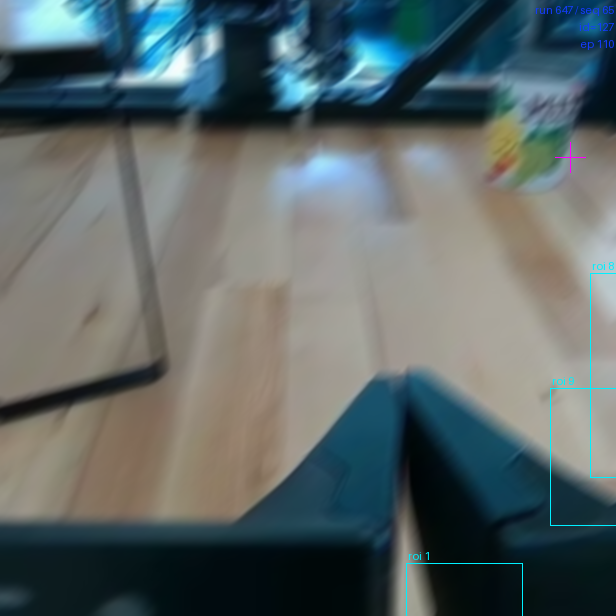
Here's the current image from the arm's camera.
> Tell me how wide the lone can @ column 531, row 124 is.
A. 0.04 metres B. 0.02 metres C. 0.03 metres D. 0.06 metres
D. 0.06 metres
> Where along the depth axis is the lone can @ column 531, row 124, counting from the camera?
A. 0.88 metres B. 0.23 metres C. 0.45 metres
C. 0.45 metres
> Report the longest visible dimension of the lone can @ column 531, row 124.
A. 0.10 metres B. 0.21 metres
A. 0.10 metres
